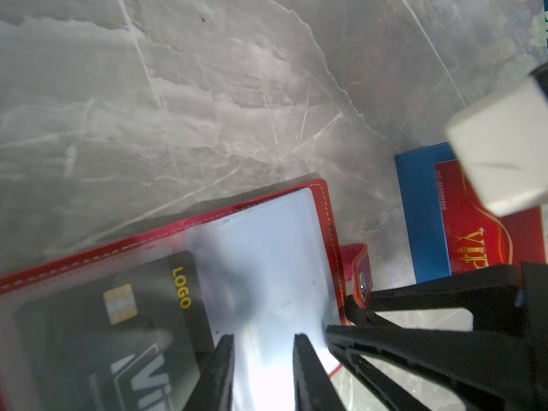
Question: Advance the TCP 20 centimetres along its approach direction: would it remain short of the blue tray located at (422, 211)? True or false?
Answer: false

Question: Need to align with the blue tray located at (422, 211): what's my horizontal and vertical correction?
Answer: 11.4 centimetres right and 0.1 centimetres up to line up with the blue tray located at (422, 211).

